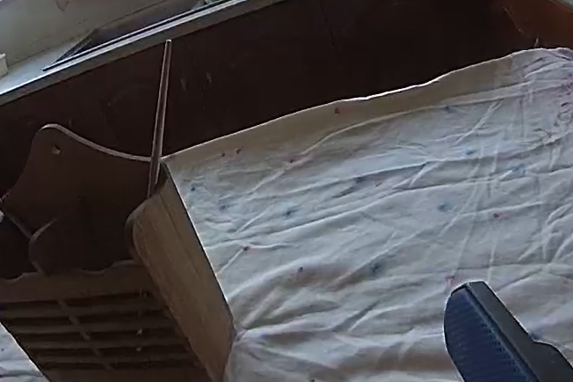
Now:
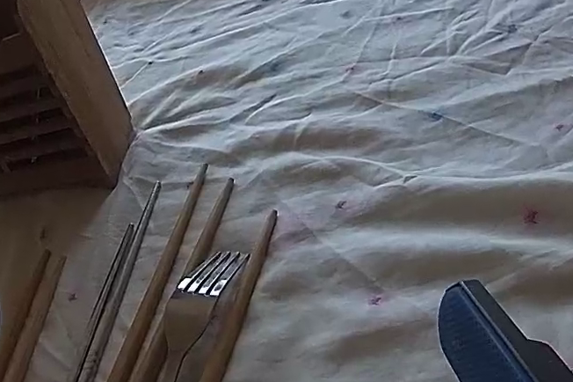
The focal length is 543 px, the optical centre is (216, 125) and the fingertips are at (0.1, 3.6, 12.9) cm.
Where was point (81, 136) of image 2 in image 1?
[190, 351]
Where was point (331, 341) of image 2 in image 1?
out of view
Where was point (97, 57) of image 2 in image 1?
[205, 270]
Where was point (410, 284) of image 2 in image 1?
out of view
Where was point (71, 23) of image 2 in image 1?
[182, 245]
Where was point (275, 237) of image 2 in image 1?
out of view
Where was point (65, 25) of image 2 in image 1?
[177, 250]
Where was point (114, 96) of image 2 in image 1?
[218, 303]
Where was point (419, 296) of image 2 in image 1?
out of view
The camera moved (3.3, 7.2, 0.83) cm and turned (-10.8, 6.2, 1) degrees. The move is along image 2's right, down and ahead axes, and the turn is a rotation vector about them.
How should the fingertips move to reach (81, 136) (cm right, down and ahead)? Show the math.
Match in image 1: (190, 351)
Lens distortion: too large to triangulate
Depth by eye ≈ 32.1 cm
Right of the camera ≈ -8.2 cm
Down from the camera ≈ 0.7 cm
Offset = (right, down, depth) - fingertips = (-8.2, 0.7, 32.1) - (0.1, 3.6, 12.9) = (-8.3, -2.9, 19.2) cm
Between the fingers? no
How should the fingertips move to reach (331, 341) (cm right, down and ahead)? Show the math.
Match in image 1: out of view, so can't triangulate
Depth by eye ≈ 20.2 cm
Right of the camera ≈ 4.6 cm
Down from the camera ≈ 8.7 cm
Offset = (right, down, depth) - fingertips = (4.6, 8.7, 20.2) - (0.1, 3.6, 12.9) = (4.5, 5.1, 7.3) cm
Between the fingers? no
